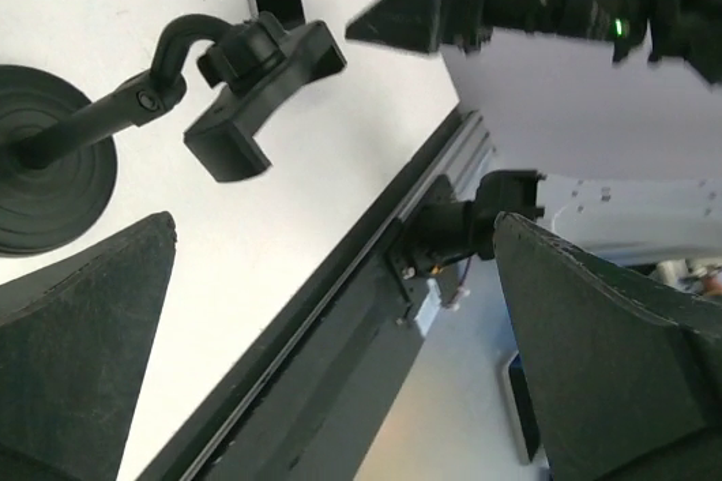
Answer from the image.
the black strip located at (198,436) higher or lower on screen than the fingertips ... lower
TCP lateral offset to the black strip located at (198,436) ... 9.6 cm left
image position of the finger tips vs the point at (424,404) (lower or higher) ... higher
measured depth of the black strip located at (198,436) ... 36.8 cm
